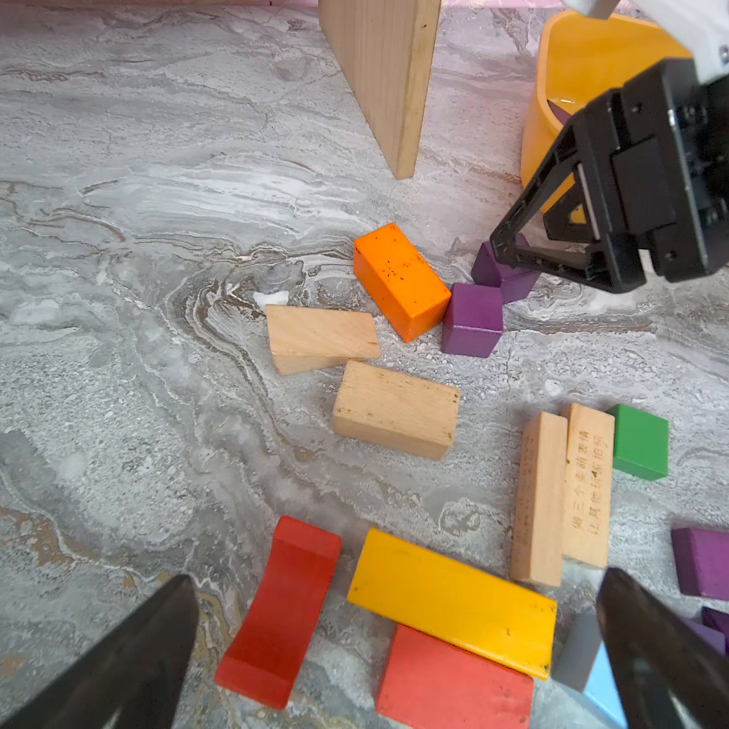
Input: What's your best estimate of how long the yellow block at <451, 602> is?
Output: 9.0 centimeters
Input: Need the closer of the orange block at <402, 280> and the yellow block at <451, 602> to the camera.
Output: the yellow block
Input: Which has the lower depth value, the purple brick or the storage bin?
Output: the purple brick
